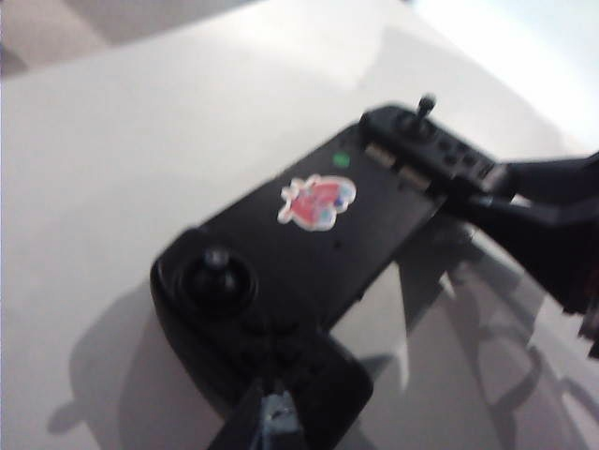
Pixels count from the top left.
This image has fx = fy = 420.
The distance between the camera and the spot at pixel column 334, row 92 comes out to 34.3 cm.
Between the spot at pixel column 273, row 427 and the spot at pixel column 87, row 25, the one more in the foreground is the spot at pixel column 273, row 427.
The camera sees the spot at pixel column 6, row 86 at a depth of 24.7 cm.
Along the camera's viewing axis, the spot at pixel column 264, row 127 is 29.6 cm out.
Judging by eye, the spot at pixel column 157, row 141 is 26.1 cm from the camera.
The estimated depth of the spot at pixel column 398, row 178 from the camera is 26.5 cm.
